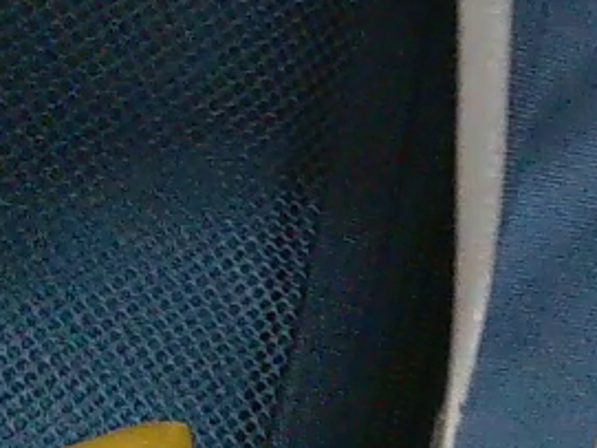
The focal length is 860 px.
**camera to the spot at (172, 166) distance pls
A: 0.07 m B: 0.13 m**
B: 0.13 m

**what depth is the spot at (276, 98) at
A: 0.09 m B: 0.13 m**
B: 0.13 m

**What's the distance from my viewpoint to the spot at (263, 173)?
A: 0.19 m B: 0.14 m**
B: 0.14 m

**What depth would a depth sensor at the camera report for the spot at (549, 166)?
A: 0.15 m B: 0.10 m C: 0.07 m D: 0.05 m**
A: 0.15 m

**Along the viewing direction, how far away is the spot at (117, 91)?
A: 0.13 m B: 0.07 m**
A: 0.13 m

